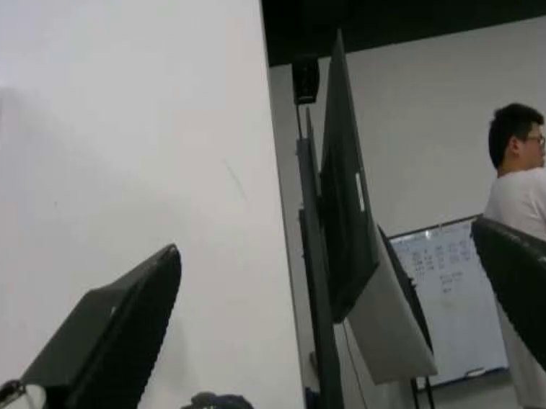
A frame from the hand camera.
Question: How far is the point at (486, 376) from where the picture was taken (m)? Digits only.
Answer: 2.610

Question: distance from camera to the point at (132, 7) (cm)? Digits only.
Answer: 111.8

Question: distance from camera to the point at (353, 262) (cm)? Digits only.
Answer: 96.1

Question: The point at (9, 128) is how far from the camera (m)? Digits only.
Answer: 1.080

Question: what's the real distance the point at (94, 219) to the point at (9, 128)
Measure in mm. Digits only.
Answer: 355

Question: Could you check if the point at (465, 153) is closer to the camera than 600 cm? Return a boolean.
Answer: true

